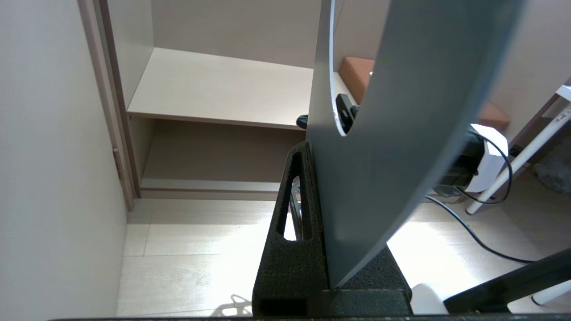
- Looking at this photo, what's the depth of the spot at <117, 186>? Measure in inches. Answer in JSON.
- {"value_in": 34.8}
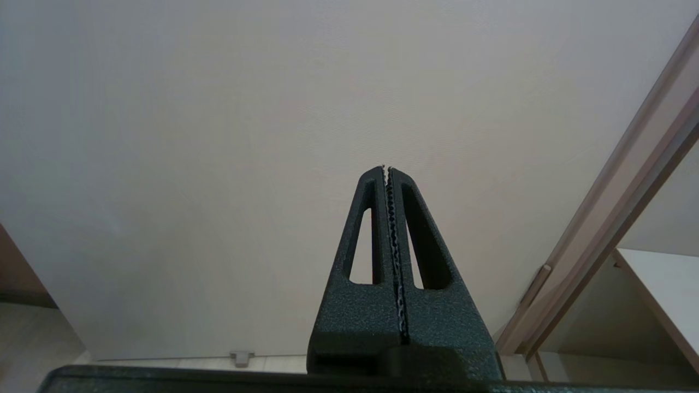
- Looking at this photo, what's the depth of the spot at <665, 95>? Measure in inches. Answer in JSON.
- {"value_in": 16.6}
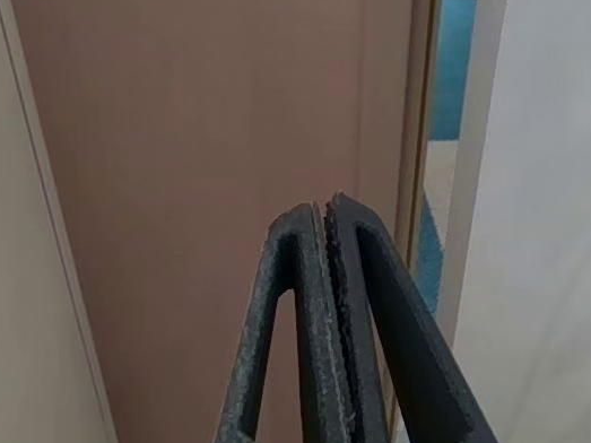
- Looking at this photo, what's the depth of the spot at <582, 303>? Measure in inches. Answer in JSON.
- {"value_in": 22.6}
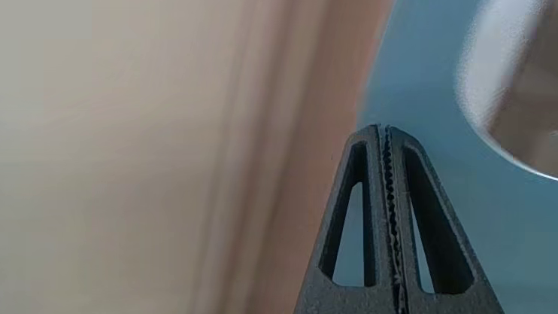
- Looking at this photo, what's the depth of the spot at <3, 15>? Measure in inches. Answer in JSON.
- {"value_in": 14.8}
